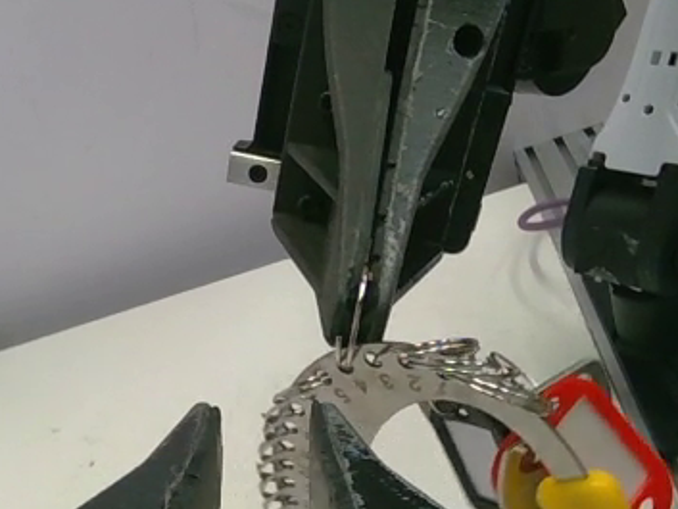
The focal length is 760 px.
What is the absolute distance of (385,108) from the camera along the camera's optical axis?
184 mm

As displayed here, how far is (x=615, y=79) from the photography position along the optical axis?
30.66 inches

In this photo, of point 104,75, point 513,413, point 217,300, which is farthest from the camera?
point 217,300

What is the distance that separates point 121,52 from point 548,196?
42.7 cm

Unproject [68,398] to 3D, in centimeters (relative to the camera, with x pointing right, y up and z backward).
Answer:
(-27.9, -14.8, -74.5)

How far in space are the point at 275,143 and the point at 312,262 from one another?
51 mm

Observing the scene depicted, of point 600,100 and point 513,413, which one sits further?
point 600,100

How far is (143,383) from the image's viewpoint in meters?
0.724

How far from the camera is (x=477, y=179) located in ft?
0.759

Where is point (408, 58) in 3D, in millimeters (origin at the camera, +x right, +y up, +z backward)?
(17, 48, -192)

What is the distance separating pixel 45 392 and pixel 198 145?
12.14 inches

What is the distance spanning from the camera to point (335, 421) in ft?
0.428

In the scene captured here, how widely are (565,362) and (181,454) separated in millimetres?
500

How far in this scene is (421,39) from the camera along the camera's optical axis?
19.1 cm

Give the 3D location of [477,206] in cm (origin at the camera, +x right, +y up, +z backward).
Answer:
(4.1, 1.4, -23.5)

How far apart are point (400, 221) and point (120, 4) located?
0.610 metres

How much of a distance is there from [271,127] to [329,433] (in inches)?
5.41

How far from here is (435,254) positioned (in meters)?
0.230

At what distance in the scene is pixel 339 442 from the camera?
0.117 m

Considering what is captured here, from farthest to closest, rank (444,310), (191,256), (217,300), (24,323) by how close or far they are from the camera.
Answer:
(24,323) → (191,256) → (217,300) → (444,310)

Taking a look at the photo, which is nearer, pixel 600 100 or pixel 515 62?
pixel 515 62

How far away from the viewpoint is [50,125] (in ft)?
2.514

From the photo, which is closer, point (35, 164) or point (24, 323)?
point (35, 164)
